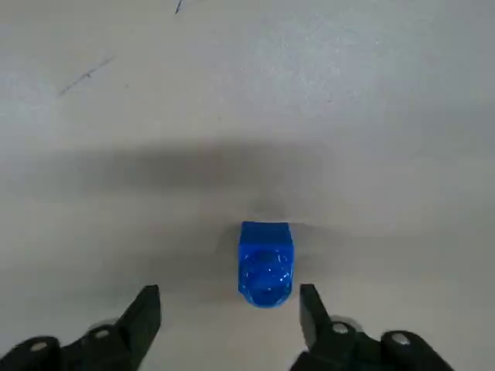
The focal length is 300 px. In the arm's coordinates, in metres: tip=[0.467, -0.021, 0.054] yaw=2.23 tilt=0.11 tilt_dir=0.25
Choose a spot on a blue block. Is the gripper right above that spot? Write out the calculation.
Blue block: pixel (264, 263)
Going straight down, the gripper lands at: (233, 284)
Error right in the picture ≈ 0.017 m
Error up in the picture ≈ 0.014 m
Picture right, in the arm's axes = (cos(yaw), sin(yaw)) = (cos(2.23), sin(2.23)) = (-0.612, 0.790)
Picture up, in the arm's axes = (-sin(yaw), cos(yaw)) = (-0.790, -0.612)
Move = error right * picture right + error up * picture up = 0.017 * (-0.612, 0.790) + 0.014 * (-0.790, -0.612) = (-0.021, 0.005) m
New position = tip + move = (0.467, -0.021) + (-0.021, 0.005) = (0.446, -0.016) m
Length of the move = sqrt((-0.021)^2 + 0.005^2) = 0.022 m
Lined up (within 0.02 m)? 0.022 >= 0.02, so no
